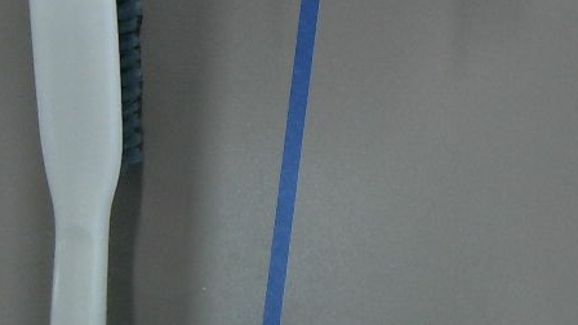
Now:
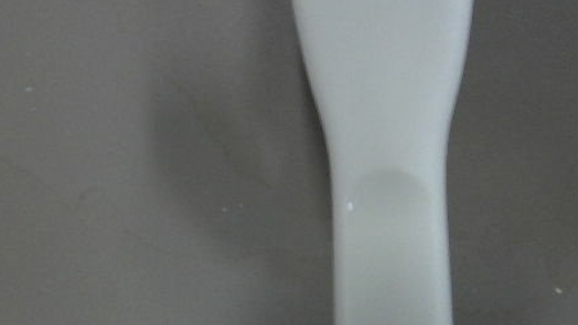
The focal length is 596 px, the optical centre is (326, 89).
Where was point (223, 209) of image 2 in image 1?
[25, 239]
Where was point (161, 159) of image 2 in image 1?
out of view
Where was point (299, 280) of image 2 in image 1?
hidden
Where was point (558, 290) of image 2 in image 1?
[204, 290]
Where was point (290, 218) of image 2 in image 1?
hidden
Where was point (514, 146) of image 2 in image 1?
[181, 212]
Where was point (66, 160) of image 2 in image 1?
out of view
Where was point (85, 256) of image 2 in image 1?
out of view
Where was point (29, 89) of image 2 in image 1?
out of view
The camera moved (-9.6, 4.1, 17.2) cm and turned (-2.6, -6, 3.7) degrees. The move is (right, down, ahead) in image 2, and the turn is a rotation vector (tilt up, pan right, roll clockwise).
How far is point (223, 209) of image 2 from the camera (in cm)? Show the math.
In image 1: (25, 239)
Lens distortion: small
Without the rotation = (25, 239) rotated by (2.6, 6, -3.7) degrees = (111, 221)
Disparity in x = 111 - 223 = -112 px
Pixels from centre = 111 - 326 = -215 px
Depth = (focal length * move right - pixels from centre * move ahead) / disparity = (596 * (-9.6) - (-215) * 17.2) / (-112) = (-5721.6 - (-3698)) / (-112) = -2023.6 / (-112) = 18.1 cm
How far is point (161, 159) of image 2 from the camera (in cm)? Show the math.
In image 1: out of view, so can't triangulate
Depth ≈ 18.3 cm
